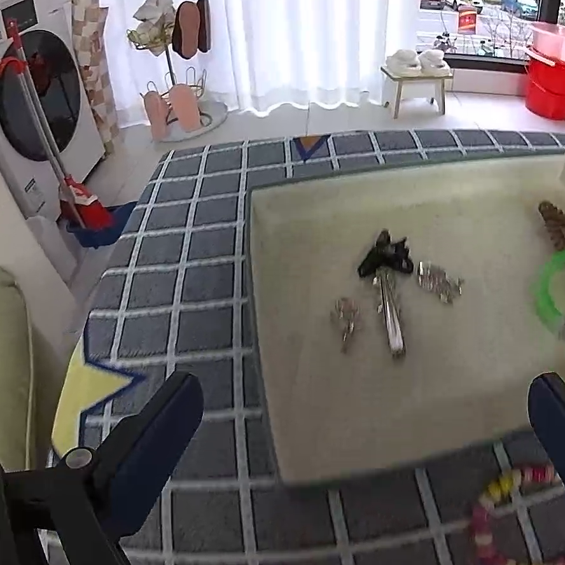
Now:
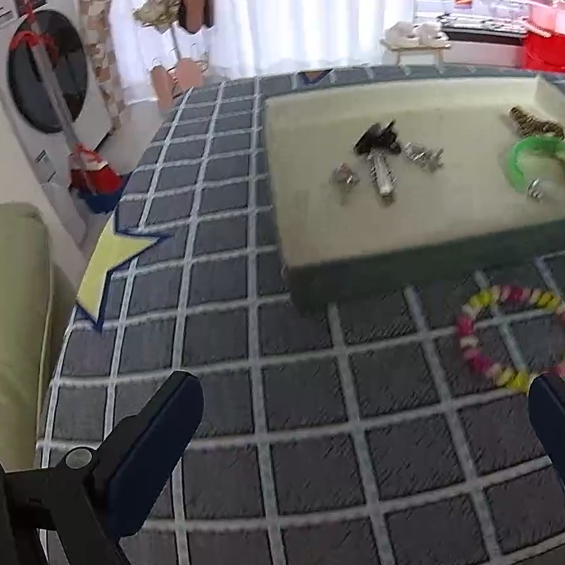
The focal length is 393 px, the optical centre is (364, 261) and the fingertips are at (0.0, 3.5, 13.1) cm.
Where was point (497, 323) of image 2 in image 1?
[515, 507]
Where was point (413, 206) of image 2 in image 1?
[427, 358]
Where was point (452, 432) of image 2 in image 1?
out of view
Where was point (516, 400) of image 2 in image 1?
out of view
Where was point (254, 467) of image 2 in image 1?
out of view
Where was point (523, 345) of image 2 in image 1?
[540, 532]
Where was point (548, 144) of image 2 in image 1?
out of view
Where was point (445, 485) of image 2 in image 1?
out of view
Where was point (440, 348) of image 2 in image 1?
[452, 545]
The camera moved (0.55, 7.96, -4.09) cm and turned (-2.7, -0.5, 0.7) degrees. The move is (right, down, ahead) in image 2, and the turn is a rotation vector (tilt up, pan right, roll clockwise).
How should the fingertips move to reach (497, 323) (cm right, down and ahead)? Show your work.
Same point in image 1: (515, 507)
Lens distortion: too large to triangulate
Estimated depth ≈ 19.9 cm
Right of the camera ≈ 7.1 cm
Down from the camera ≈ 3.3 cm
Offset = (right, down, depth) − fingertips = (7.1, 3.3, 19.9) − (0.0, 3.5, 13.1) = (7.1, -0.2, 6.8) cm
Would the fingertips close on that exact spot? no
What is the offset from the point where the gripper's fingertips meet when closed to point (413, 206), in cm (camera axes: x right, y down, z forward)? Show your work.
Same point in image 1: (427, 358)
Lens distortion: small
Without the rotation = (427, 358) rotated by (2.7, 0.5, -0.7) degrees = (431, 338)
Parallax in y = 338 − 206 = 132 px
Pixels from centre = 338 − 261 = 77 px
Depth = (focal length × move down − pixels from centre × move ahead) ÷ parallax = (393 × 7.96 − 77 × (-4.09)) ÷ 132 = (3128.28 − (-314.93)) ÷ 132 = 3443.21 ÷ 132 = 26.1 cm
Right of the camera = (x − centre x) × depth ÷ focal length = (413 − 364) × 26.1 ÷ 393 = 3.3 cm
Down from the camera = (y − centre y) × depth ÷ focal length = (206 − 261) × 26.1 ÷ 393 = -3.7 cm
Offset = (right, down, depth) − fingertips = (3.3, -3.7, 26.1) − (0.0, 3.5, 13.1) = (3.3, -7.2, 13.0) cm
Would the fingertips close on that exact spot? no
